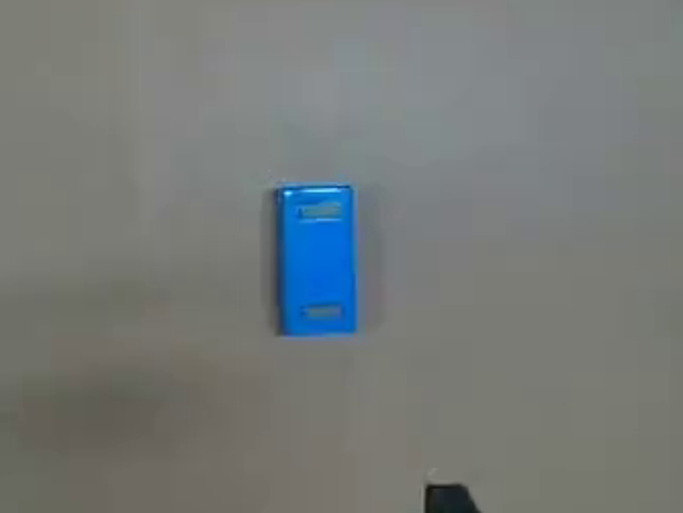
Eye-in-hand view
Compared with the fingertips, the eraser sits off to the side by 6.0 cm to the right.
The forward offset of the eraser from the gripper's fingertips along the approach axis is 41.3 cm.
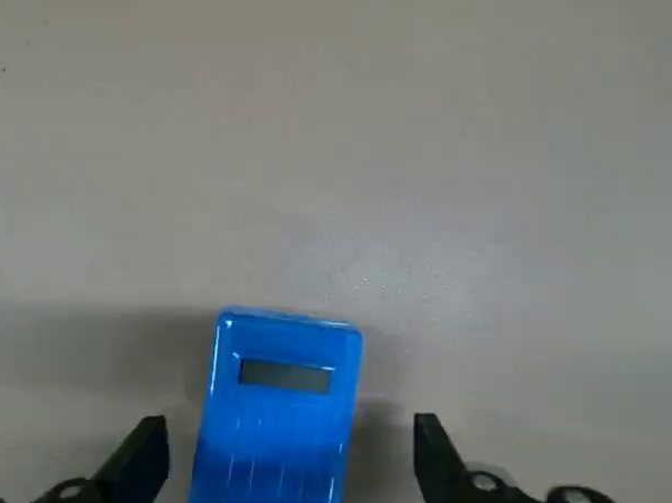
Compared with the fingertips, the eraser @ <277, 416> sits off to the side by 0.5 cm to the left.
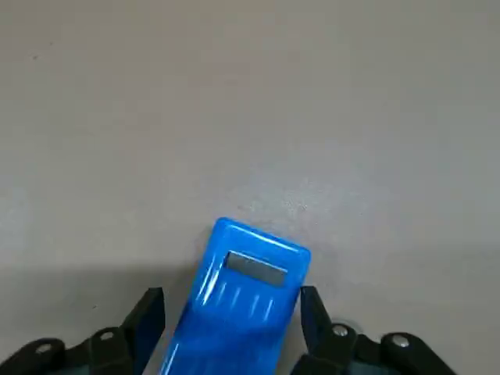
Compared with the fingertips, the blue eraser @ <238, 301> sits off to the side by 0.3 cm to the right.
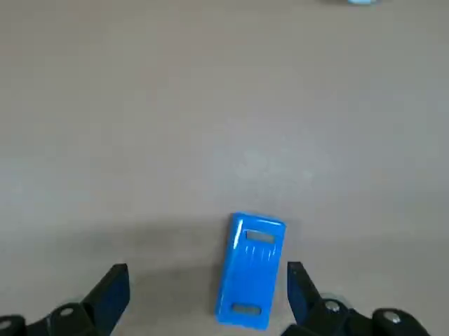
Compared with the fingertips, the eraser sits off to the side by 3.3 cm to the right.
